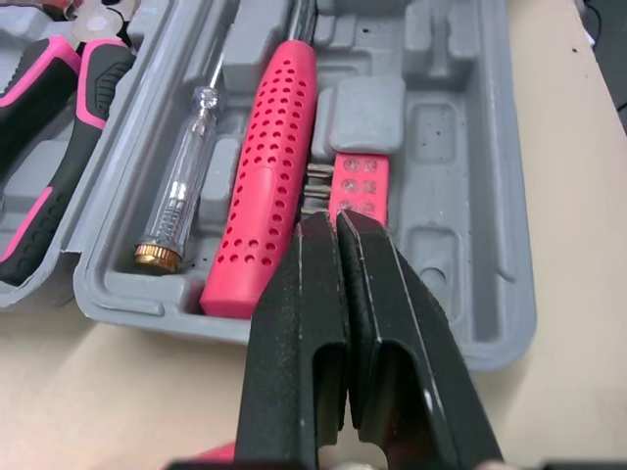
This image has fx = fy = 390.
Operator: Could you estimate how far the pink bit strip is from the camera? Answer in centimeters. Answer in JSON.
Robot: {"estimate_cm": 11.3}
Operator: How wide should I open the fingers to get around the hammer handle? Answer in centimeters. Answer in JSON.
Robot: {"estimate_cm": 2.1}
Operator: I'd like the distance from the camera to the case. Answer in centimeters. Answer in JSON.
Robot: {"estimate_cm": 10.2}
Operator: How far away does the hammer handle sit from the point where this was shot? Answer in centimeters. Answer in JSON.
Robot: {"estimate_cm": 11.5}
